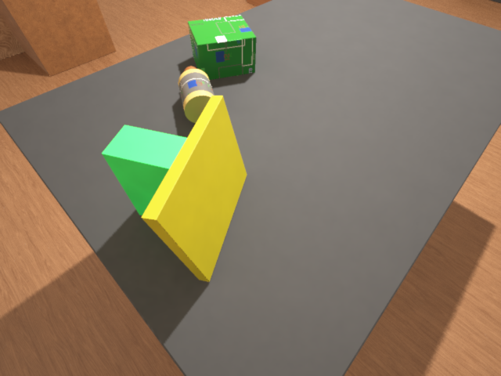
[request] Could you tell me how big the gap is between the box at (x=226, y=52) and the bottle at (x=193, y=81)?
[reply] 0.6 in
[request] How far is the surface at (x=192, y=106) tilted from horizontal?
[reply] 90 degrees
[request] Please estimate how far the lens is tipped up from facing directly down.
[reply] 36 degrees
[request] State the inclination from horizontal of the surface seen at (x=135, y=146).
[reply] 0 degrees
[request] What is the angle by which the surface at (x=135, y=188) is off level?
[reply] 90 degrees
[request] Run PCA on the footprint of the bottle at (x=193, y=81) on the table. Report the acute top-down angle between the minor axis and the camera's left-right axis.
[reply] 18 degrees
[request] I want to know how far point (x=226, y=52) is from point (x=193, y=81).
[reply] 5.1 in
